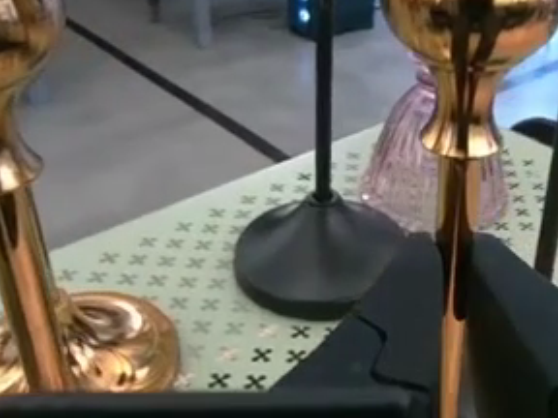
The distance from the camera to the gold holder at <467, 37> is 0.08 metres.
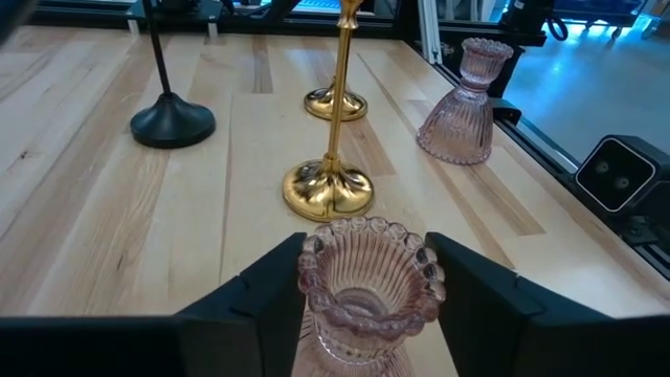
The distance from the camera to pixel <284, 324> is 0.08 metres.
